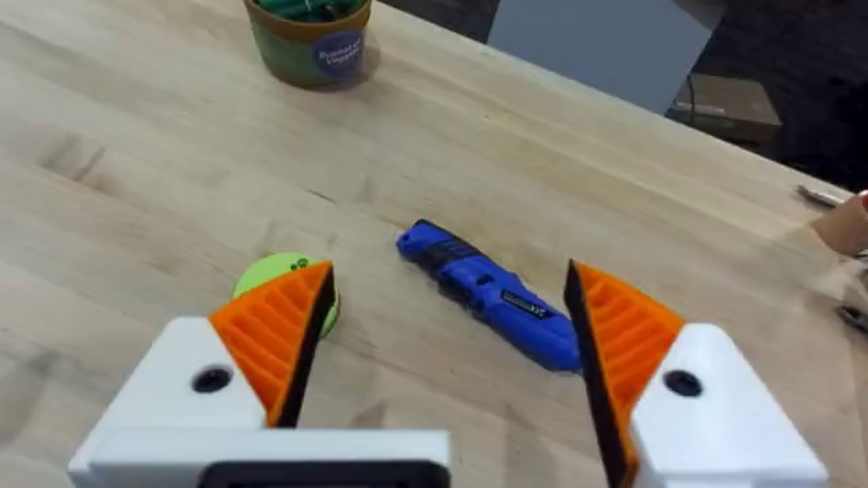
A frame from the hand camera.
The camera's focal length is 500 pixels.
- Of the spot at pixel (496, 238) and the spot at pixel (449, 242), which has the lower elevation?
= spot at pixel (496, 238)
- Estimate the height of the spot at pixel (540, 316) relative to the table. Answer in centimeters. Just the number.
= 4.4
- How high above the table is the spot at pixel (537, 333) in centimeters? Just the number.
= 3.9
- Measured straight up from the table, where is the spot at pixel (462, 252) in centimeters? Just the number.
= 3.7
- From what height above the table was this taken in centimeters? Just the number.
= 45.0
